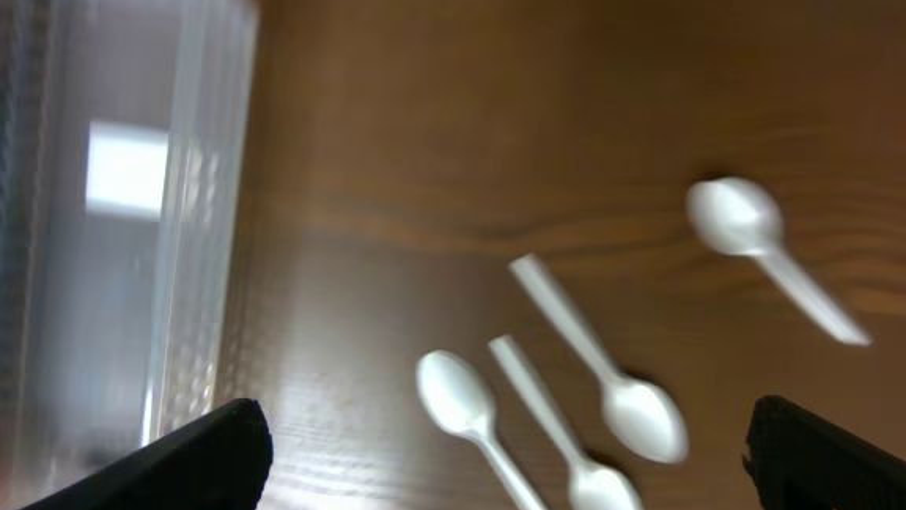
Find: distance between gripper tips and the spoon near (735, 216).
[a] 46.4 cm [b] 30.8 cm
b
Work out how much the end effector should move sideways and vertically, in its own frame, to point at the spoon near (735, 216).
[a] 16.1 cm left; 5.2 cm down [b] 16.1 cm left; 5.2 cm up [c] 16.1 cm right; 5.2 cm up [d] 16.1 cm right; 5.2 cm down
d
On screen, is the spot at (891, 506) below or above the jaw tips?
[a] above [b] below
b
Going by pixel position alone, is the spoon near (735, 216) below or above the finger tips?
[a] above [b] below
a
